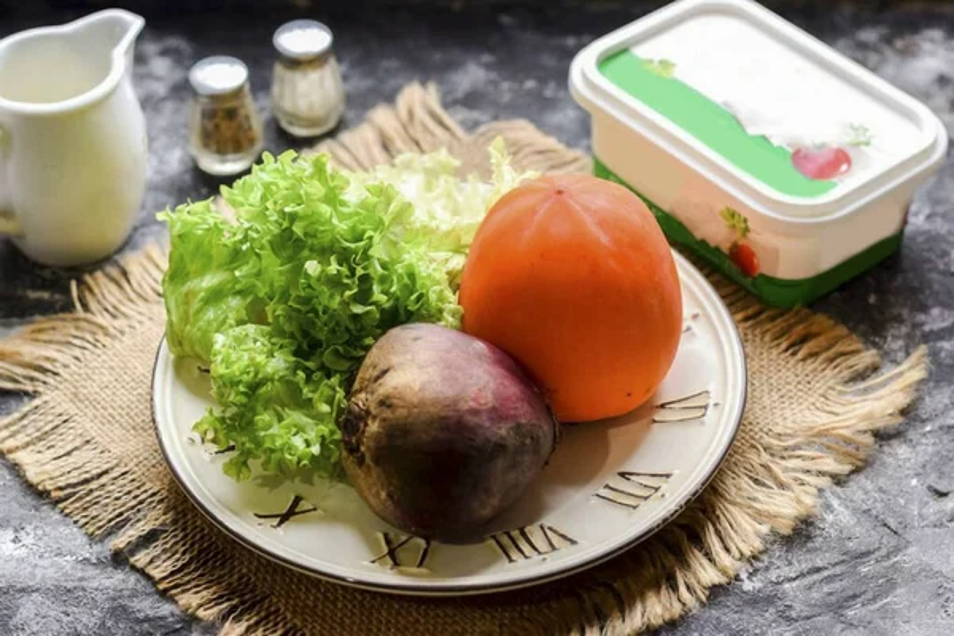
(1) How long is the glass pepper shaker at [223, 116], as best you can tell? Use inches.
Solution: 2.2 inches end to end.
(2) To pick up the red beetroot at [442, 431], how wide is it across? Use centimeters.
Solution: roughly 7.4 centimeters
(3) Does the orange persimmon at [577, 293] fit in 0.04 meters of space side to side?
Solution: No
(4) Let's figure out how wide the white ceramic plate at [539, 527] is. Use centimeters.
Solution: Probably around 19.7 centimeters.
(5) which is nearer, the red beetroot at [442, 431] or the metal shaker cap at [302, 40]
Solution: The red beetroot.
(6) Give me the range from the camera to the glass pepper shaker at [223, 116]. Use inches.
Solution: Estimated at 38.5 inches.
